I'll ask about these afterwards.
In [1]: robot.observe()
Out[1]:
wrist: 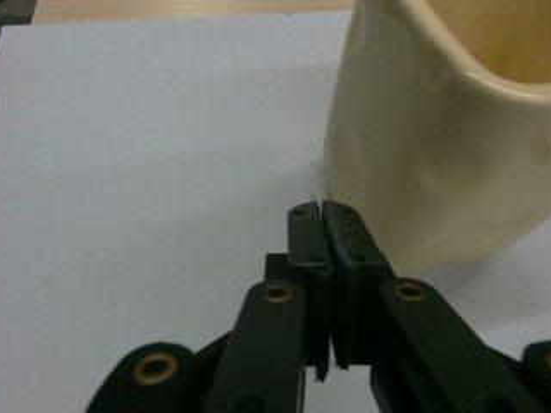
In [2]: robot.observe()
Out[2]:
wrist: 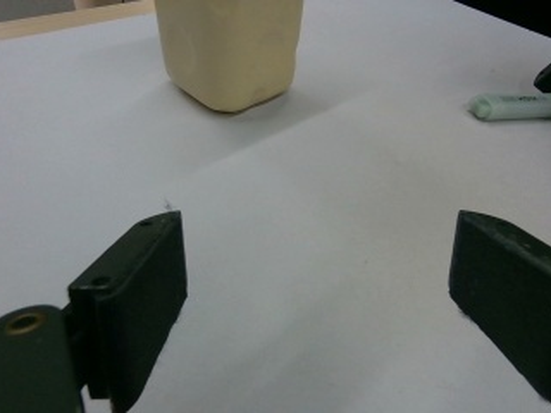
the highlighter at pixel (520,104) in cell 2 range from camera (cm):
30.9
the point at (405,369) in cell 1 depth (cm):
5.8
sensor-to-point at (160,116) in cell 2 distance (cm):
27.7
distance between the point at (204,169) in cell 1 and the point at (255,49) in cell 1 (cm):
11.2
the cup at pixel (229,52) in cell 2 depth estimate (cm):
23.9
